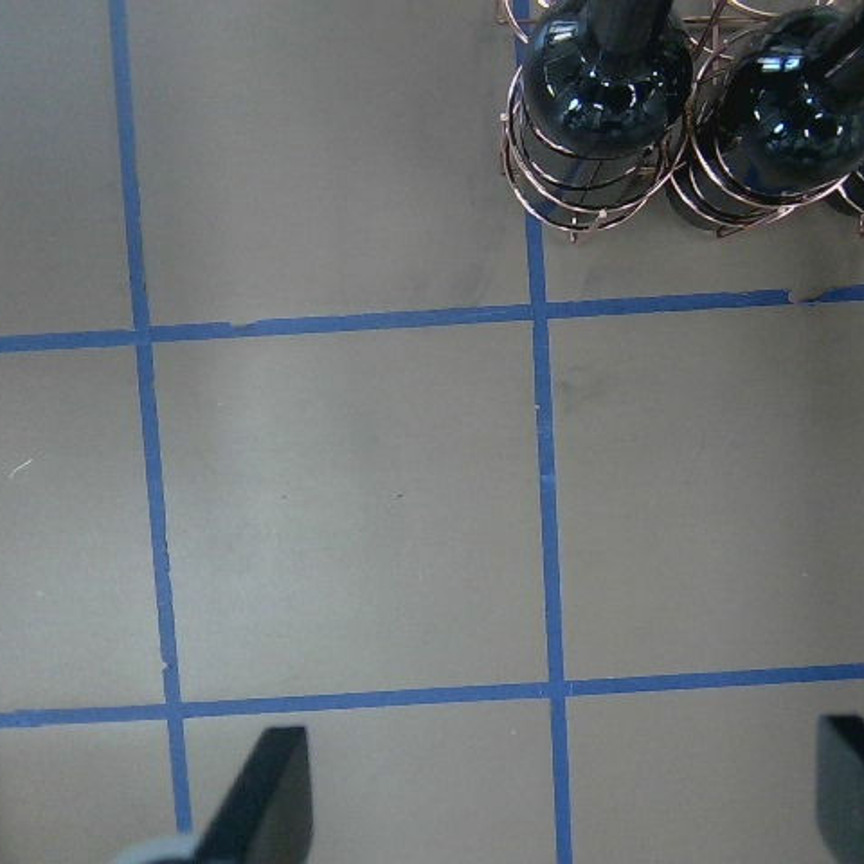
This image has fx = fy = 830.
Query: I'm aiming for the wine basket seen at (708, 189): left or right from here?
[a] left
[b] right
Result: [b]
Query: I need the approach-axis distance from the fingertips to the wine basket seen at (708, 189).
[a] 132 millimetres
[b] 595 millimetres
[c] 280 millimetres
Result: [c]
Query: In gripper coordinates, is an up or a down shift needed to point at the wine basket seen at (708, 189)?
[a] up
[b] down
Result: [a]
